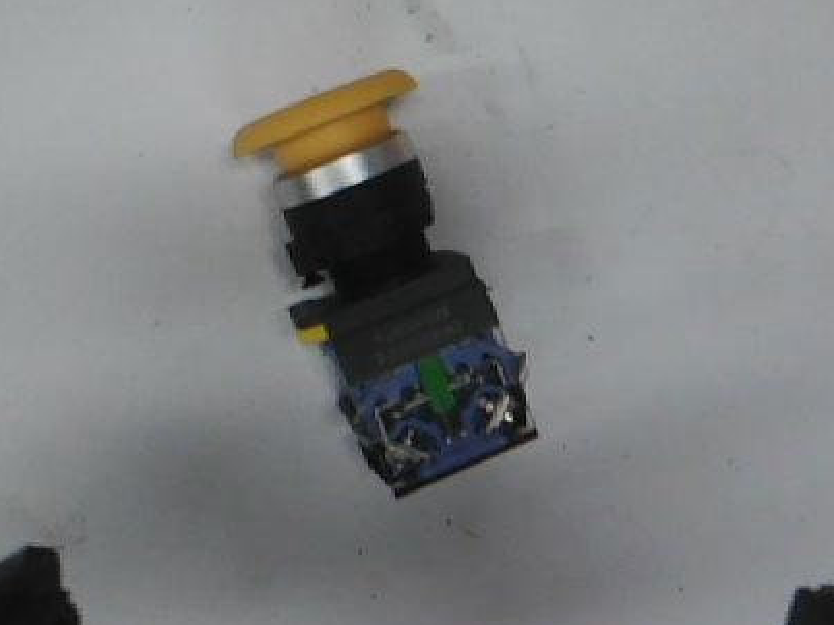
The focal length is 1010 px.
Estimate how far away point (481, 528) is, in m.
0.23
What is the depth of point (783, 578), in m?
0.24
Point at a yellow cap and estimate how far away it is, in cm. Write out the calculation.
Position in the image: (332, 125)
Endpoints: (317, 97), (340, 156)
Span in pixels = sqrt((340 - 317)**2 + (156 - 97)**2) = 63 px
True span ~ 1.1 cm
Depth = focal length * true span / span in pixels = 1010 * 1.1 / 63 = 17.6 cm
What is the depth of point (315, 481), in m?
0.22
